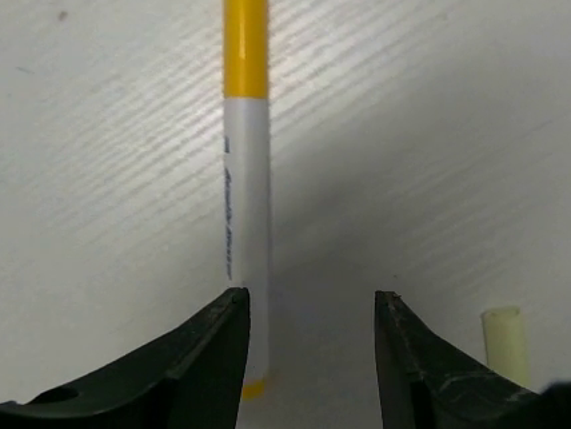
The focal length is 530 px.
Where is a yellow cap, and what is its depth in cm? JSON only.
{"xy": [246, 0], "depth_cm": 14.8}
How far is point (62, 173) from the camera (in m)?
0.16
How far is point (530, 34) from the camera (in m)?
0.15
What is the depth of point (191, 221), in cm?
16.2
